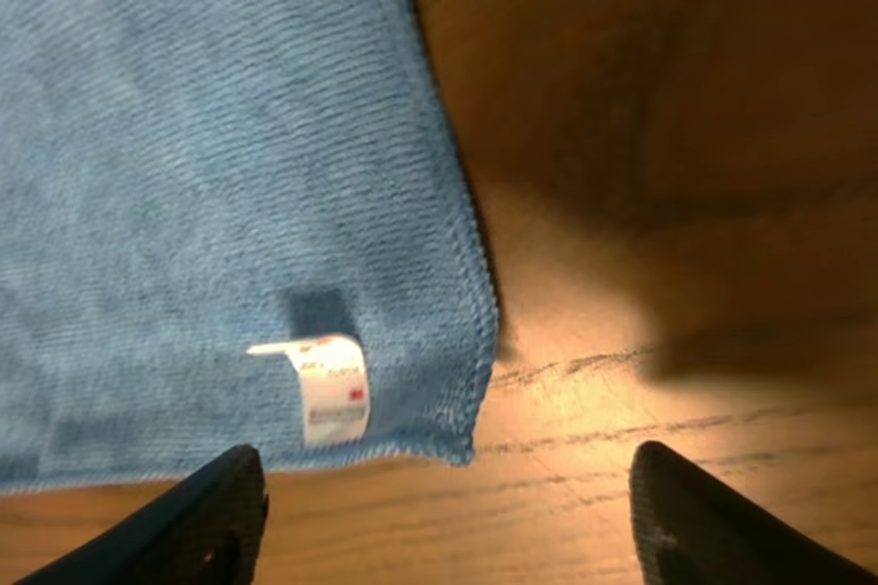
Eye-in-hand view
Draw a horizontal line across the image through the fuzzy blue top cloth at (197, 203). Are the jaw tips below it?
Yes.
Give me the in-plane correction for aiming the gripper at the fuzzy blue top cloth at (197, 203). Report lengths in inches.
For the TCP to aim directly at the fuzzy blue top cloth at (197, 203), the required in-plane correction is 2.5 inches left and 1.4 inches up.
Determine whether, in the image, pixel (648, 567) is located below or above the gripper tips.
Pixel (648, 567) appears below the gripper tips in the image.
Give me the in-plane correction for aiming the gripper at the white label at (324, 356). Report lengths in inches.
For the TCP to aim directly at the white label at (324, 356), the required in-plane correction is 1.1 inches left and 0.1 inches up.
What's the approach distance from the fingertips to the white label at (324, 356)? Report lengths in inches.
In the gripper's forward direction, the gap from the tips to the white label at (324, 356) measures 1.6 inches.
